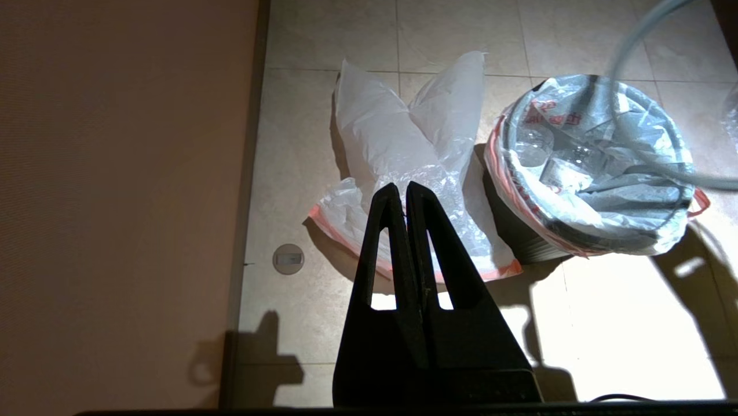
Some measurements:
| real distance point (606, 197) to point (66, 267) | 27 in |
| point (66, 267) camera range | 11 in |
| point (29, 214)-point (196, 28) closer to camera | Point (29, 214) |
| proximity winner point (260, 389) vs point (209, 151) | Point (209, 151) |
